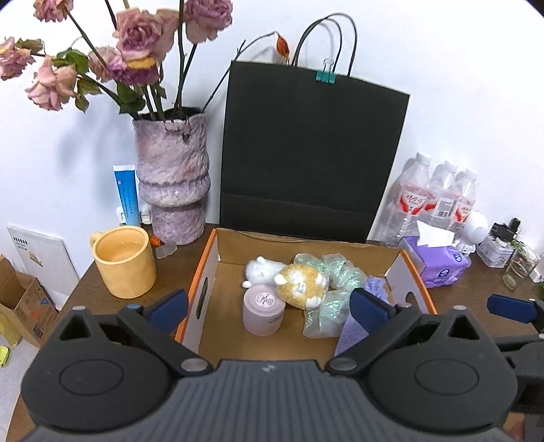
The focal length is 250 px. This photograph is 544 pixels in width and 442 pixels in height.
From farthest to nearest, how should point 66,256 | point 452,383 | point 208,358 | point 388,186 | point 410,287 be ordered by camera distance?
point 66,256
point 388,186
point 410,287
point 208,358
point 452,383

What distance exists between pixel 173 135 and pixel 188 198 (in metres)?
0.108

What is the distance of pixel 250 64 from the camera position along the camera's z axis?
0.285 m

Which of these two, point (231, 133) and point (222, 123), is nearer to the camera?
point (231, 133)

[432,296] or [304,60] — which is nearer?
[304,60]

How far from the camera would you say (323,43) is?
34.7cm

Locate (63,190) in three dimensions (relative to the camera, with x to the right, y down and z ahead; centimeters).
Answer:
(-58.1, -10.5, 53.4)

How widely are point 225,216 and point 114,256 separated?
20.4 centimetres

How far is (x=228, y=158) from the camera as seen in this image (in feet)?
1.168

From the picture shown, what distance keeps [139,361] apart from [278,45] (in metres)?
0.441

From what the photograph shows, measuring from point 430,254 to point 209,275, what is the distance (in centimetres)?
39.5

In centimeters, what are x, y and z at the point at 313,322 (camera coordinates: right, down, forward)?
(5.9, 12.8, 32.5)

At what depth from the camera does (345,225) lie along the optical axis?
404 mm

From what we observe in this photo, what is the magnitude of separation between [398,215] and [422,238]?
7.0cm

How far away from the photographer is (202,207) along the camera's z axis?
481mm

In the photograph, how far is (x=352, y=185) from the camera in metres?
0.367

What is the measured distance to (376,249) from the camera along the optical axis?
0.408 metres

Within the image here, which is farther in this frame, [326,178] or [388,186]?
[388,186]

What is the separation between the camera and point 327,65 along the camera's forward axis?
37.0 centimetres

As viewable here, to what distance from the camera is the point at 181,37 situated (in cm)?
22.4

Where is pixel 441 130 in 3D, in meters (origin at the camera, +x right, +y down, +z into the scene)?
(0.355, -0.202, 0.409)

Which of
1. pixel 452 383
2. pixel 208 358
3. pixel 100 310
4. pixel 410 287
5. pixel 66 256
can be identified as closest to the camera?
pixel 452 383

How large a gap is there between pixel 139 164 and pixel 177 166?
7.5 cm
